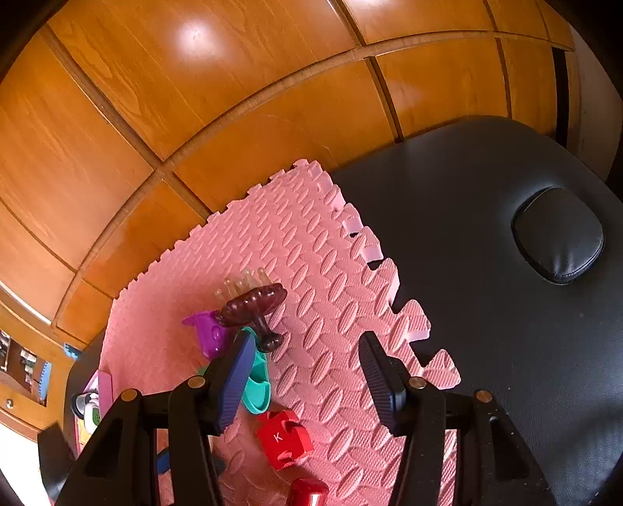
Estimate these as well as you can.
what depth is the point at column 163, row 180 at

33.8 centimeters

Which is the closer of the two, the point at column 270, row 252 or the point at column 347, row 174?

the point at column 270, row 252

Nearer to camera: the point at column 312, row 286, or the point at column 152, row 300?

the point at column 312, row 286

I'd like the distance from the camera to the point at column 203, row 87.

25.0 centimeters

How far is the point at column 385, row 241 from where the picture was taken?

22.0 centimeters

Calculate the distance from the point at column 152, row 300 to the point at column 385, row 241.

37.7 centimeters

